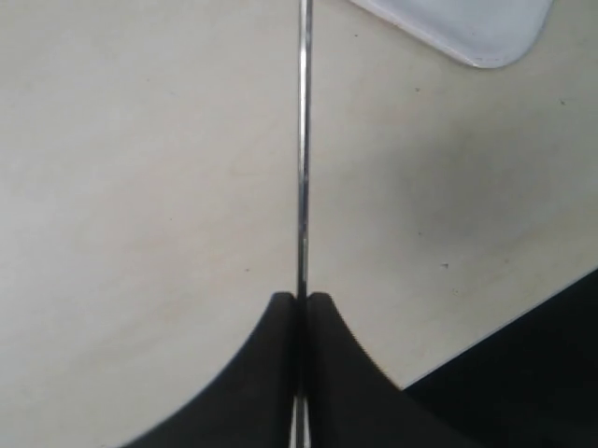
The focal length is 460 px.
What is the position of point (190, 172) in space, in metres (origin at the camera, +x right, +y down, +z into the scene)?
(-0.046, -0.013, 0.196)

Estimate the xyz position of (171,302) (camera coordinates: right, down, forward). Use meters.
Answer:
(-0.055, 0.043, 0.200)

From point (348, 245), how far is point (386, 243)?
0.065 feet

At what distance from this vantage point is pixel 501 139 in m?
0.237

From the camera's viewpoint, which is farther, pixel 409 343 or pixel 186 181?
pixel 409 343

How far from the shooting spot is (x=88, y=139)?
0.603 ft

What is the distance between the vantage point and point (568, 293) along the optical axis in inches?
10.34

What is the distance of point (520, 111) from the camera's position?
0.783ft

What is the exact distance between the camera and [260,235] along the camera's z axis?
0.208 m

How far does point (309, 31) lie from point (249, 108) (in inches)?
1.75

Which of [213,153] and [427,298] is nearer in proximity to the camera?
[213,153]

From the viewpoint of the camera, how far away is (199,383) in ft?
0.679

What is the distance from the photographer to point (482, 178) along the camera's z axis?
237mm

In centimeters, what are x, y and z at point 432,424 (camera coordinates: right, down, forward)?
(1.9, 3.1, 6.5)

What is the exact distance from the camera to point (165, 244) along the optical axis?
0.197 meters

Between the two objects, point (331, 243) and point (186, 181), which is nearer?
point (186, 181)

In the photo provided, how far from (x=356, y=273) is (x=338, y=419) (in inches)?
6.31

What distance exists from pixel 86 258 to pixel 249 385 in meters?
0.139

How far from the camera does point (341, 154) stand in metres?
0.214

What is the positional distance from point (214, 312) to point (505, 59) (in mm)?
184

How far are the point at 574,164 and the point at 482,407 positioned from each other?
0.465 feet
